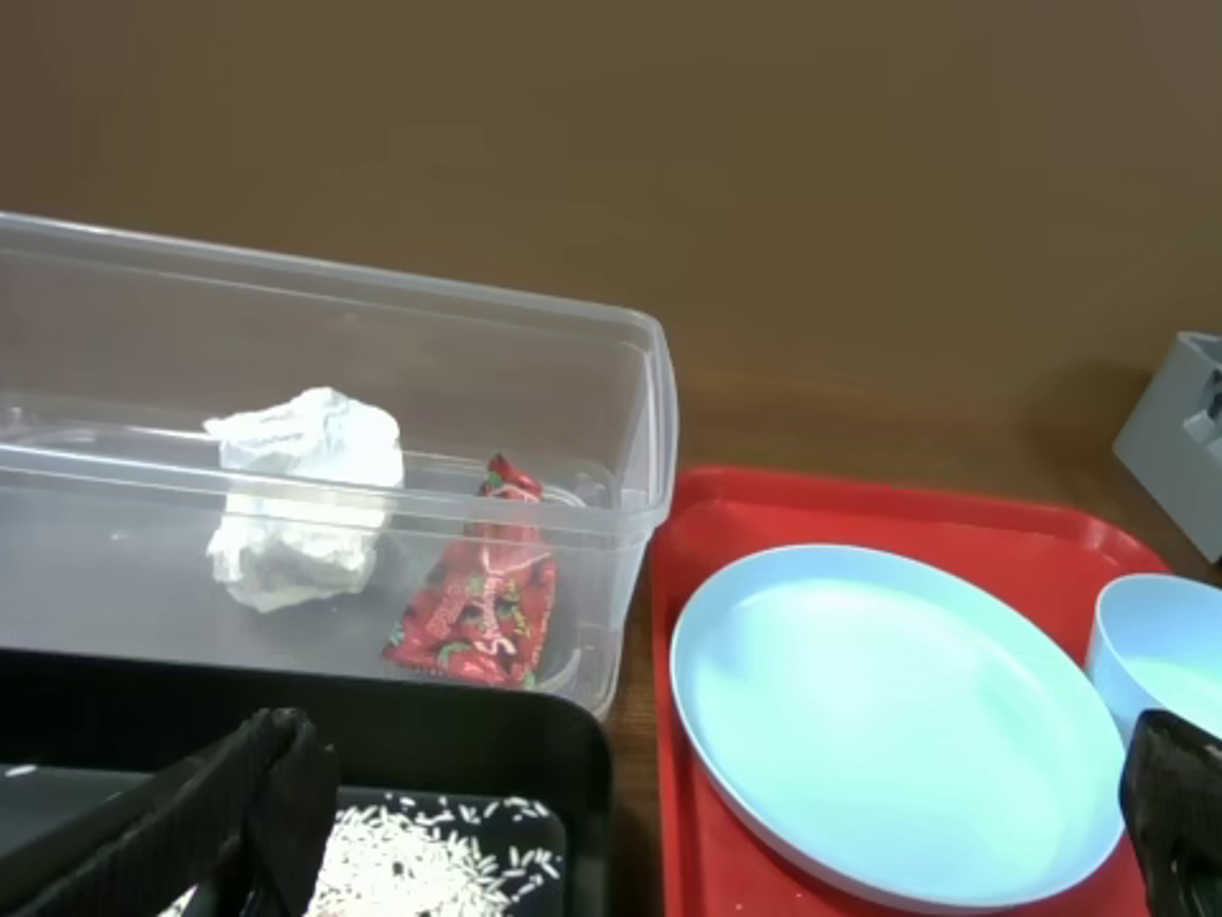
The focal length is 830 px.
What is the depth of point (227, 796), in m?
0.076
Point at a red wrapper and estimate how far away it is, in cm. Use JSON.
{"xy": [469, 635], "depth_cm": 31.9}
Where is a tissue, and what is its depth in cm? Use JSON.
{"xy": [296, 546], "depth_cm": 31.9}
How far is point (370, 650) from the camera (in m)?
0.315
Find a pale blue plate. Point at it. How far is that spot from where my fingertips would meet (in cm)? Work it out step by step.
Where the fingertips would meet: at (722, 753), depth ≈ 9.5 cm
Pale blue plate: at (899, 727), depth ≈ 34.1 cm
Ahead = object depth − fingertip depth = 34.1 − 9.5 = 24.6 cm
Right of the fingertips ≈ 7.1 cm
Down from the fingertips ≈ 7.6 cm
Total distance = √(ahead² + right² + down²) = √(24.6² + 7.1² + 7.6²) = 26.7 cm
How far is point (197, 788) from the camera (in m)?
0.073
